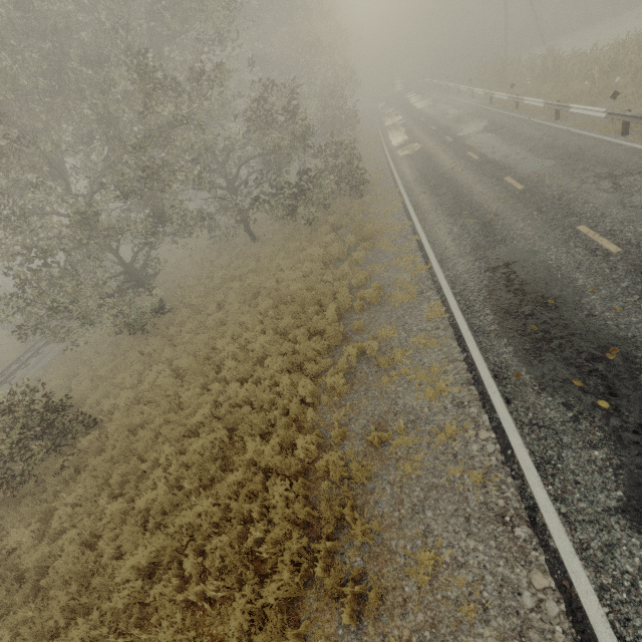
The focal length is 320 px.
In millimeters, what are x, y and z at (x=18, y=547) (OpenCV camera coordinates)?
(-7560, 5654, 8023)

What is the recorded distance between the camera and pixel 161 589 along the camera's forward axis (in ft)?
18.8

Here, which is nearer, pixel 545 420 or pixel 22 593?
pixel 545 420

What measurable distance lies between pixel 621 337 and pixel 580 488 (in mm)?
2977

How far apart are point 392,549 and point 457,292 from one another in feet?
20.2

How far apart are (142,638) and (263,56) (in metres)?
28.6

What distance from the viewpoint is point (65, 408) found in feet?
34.2

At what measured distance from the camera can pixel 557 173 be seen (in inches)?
440

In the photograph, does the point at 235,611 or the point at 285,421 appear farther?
the point at 285,421

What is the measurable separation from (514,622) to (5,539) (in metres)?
11.5

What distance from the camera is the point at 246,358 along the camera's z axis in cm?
1029

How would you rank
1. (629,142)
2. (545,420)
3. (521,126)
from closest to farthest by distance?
1. (545,420)
2. (629,142)
3. (521,126)

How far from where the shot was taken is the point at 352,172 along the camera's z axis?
1761cm

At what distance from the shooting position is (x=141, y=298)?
2014 centimetres

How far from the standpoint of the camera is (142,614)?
5.77 meters

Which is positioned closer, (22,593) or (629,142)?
(22,593)

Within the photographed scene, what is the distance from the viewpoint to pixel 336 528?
5434 millimetres

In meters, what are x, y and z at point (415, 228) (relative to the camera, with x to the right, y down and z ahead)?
(3.72, -3.64, 12.59)

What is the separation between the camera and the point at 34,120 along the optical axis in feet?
39.1

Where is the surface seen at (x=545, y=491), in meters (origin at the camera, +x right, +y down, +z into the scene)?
(3.16, 2.40, 4.53)

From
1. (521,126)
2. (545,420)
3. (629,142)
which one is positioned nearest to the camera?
(545,420)

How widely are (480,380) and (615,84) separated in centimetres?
2035

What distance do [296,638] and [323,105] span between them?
93.6 ft
